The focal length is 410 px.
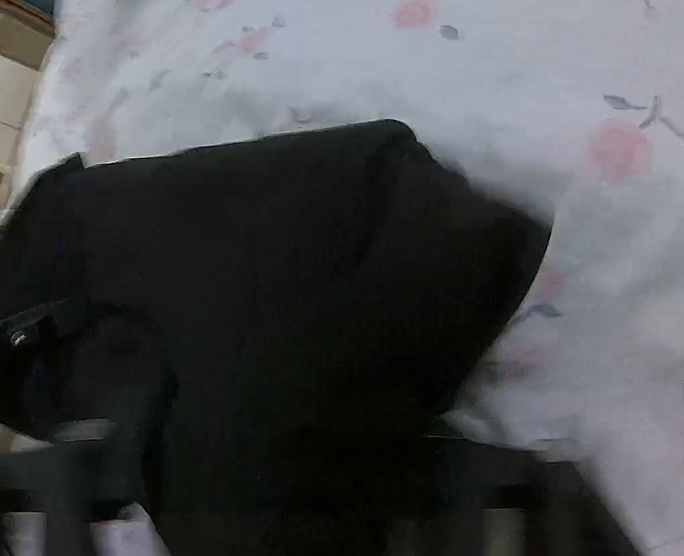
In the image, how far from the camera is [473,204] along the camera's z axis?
8.9cm

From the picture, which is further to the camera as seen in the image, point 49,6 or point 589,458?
point 49,6

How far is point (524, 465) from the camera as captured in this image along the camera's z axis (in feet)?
0.239

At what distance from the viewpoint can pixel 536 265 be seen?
9.1 centimetres

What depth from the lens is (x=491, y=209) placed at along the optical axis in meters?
0.088

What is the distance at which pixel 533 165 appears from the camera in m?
0.097

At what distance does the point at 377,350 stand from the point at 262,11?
16.6cm

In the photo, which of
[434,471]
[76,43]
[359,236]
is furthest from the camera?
[76,43]

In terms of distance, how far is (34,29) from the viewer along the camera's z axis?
36.3cm

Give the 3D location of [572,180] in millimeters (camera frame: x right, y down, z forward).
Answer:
(59, -23, 91)

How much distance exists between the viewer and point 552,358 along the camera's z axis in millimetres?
88

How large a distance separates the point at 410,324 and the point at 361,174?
1.48 inches

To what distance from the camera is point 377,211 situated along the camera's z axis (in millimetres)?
95

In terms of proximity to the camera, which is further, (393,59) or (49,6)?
(49,6)

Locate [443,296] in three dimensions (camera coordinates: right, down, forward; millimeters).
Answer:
(22, 4, 86)

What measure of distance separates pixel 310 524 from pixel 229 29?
208 mm

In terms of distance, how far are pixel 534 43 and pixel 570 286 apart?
70 millimetres

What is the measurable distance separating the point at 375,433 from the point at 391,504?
17 millimetres

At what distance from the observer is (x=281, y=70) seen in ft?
0.488

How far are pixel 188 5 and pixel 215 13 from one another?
0.138 feet

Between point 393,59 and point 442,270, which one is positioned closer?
point 442,270

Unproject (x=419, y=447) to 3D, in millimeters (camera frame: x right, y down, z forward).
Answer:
(18, 36, 82)

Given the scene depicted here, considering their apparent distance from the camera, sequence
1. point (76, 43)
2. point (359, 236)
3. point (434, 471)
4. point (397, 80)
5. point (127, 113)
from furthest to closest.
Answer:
point (76, 43), point (127, 113), point (397, 80), point (359, 236), point (434, 471)
